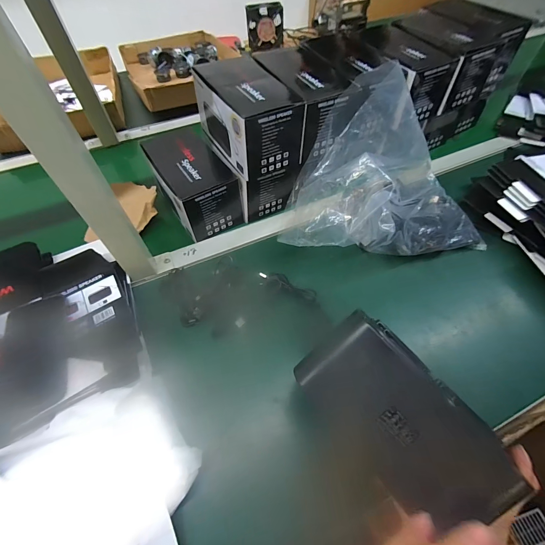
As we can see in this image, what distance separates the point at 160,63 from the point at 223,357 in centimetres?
105.4

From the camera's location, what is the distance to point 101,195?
344mm

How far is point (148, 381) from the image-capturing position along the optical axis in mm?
365

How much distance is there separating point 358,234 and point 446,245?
144 mm

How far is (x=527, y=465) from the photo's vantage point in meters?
0.229

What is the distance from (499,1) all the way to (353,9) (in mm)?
796

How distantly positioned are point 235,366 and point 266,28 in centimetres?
117.5

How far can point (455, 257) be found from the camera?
0.498 meters

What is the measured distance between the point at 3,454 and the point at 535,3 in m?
2.129

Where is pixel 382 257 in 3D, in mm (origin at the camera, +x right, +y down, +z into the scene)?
(193, -27, 501)

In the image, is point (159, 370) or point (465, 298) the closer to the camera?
point (159, 370)

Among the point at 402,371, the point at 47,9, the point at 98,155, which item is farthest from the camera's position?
the point at 98,155

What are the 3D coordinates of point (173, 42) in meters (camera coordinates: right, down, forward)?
(-0.369, -0.861, 1.073)

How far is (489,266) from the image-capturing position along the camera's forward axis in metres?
0.486

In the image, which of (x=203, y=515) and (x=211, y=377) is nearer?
(x=203, y=515)

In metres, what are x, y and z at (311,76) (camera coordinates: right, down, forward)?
(0.064, -0.321, 0.470)

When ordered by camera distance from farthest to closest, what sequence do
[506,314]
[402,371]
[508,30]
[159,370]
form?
[508,30] → [506,314] → [159,370] → [402,371]

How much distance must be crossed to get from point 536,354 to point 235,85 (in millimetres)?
589

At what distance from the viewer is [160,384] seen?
1.210 feet

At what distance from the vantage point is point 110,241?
1.287ft

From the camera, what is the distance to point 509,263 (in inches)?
18.95

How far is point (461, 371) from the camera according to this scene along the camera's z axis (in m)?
0.389

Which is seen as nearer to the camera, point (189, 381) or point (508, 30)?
point (189, 381)
